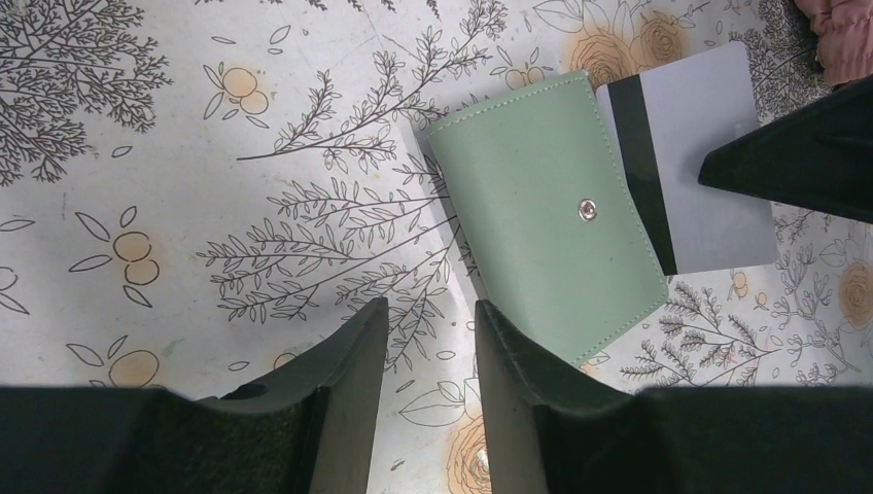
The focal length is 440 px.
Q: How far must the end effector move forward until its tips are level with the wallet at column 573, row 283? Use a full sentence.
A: Only counting the approach direction, the wallet at column 573, row 283 is forward of the fingertip plane by 18 millimetres.
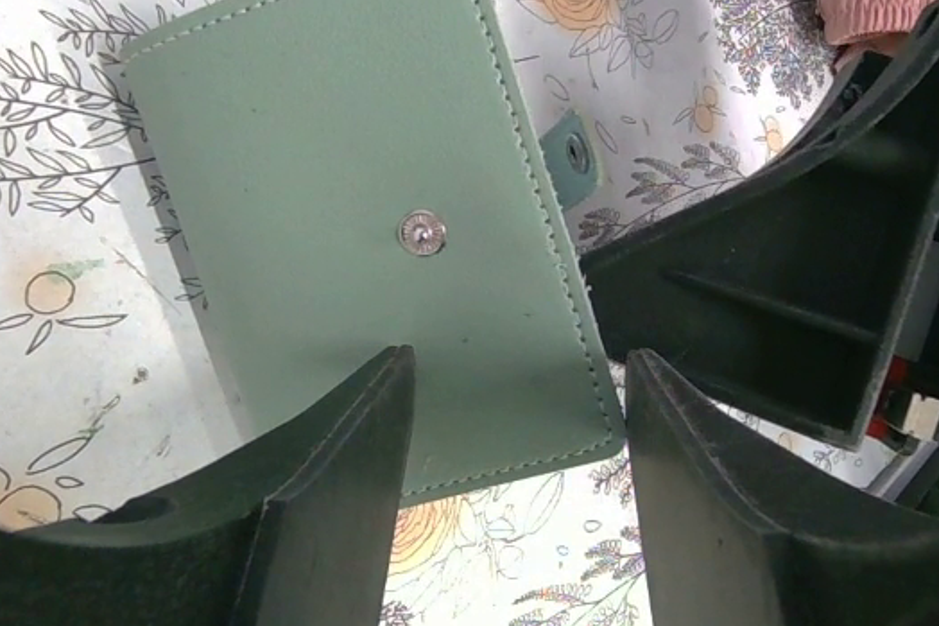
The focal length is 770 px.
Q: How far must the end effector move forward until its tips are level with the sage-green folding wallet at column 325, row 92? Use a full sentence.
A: Only counting the approach direction, the sage-green folding wallet at column 325, row 92 is forward of the fingertip plane by 35 millimetres.
